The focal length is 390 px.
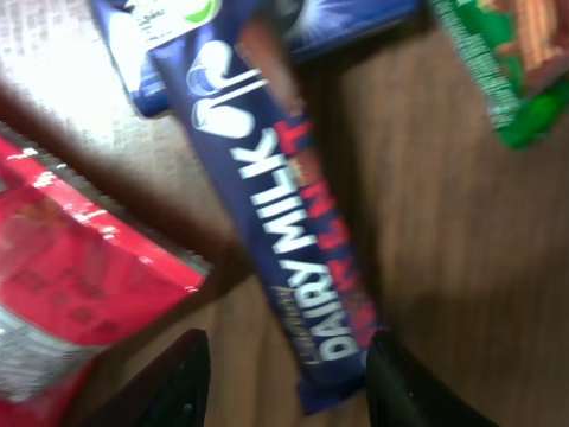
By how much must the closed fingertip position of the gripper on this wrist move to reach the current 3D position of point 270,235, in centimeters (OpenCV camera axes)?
(-0.2, -2.8, 0.4)

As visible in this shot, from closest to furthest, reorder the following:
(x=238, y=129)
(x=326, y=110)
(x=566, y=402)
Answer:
(x=238, y=129)
(x=326, y=110)
(x=566, y=402)

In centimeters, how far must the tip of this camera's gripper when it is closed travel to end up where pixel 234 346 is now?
5.1

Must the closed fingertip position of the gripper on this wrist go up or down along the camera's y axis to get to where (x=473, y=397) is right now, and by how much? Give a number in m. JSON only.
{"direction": "down", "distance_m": 0.035}

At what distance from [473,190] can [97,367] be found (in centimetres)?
15.0

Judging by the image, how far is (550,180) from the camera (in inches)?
4.81

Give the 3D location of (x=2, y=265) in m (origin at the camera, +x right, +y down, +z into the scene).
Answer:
(-0.072, 0.013, 0.097)

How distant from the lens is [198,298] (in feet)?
0.449

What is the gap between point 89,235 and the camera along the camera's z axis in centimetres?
10.6

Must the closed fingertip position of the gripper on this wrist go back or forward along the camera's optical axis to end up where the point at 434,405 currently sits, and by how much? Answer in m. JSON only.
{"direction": "back", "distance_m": 0.035}

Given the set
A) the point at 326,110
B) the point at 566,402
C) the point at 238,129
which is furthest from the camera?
the point at 566,402

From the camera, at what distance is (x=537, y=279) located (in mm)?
130

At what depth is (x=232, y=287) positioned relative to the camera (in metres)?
0.135

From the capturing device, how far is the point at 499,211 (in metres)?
0.125

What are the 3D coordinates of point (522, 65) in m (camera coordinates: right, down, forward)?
(0.061, -0.038, 0.097)

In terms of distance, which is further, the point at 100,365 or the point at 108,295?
the point at 100,365

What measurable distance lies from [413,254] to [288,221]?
54mm

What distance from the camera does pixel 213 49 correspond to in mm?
82

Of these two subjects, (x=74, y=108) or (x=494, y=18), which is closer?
(x=494, y=18)

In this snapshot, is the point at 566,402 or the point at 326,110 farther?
the point at 566,402

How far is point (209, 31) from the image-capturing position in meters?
0.081

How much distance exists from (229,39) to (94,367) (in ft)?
0.427

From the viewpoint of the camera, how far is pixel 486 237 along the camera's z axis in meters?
0.127

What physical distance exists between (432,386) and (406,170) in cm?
7.3

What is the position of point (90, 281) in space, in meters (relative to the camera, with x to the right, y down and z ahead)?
(-0.052, 0.018, 0.103)

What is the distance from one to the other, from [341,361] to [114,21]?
0.111 m

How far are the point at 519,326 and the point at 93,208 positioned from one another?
0.475 feet
